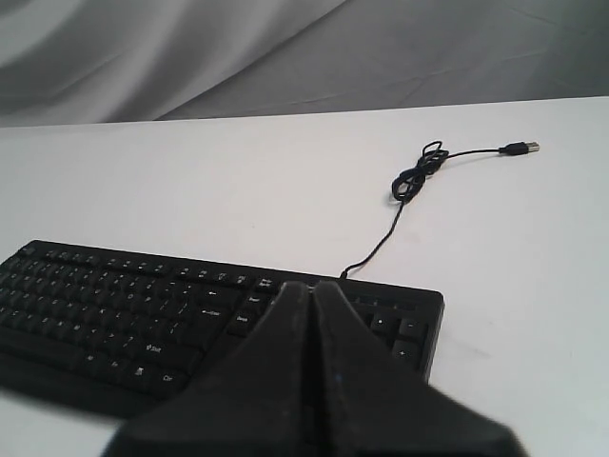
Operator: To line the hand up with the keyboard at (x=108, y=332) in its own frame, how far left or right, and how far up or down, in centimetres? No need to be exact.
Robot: You'd move 15 cm to the left and 14 cm down.
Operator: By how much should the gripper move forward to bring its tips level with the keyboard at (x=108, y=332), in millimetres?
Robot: Around 208 mm to go.
